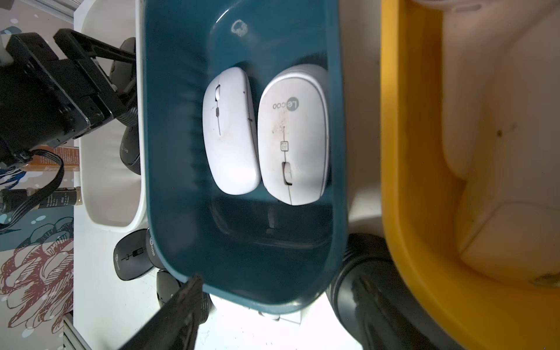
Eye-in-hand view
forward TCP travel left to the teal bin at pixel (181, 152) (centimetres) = 11.4
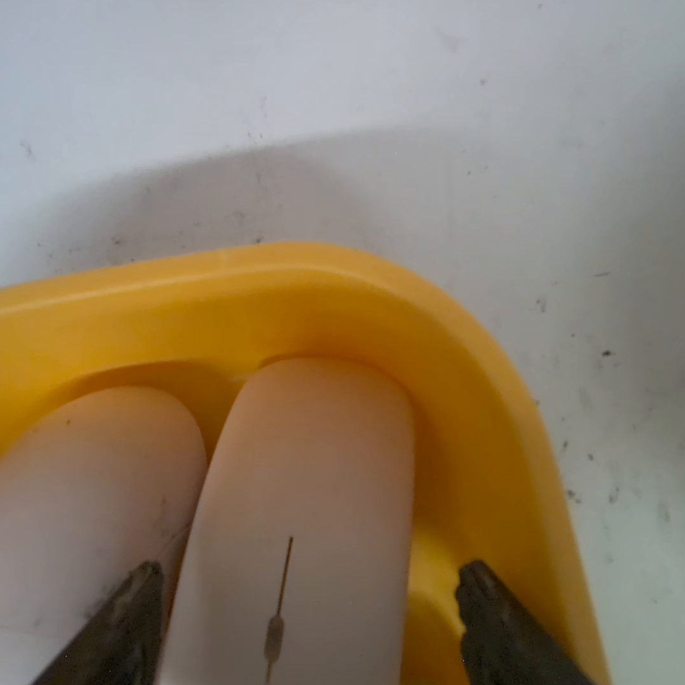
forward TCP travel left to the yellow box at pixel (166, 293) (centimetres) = 2.3
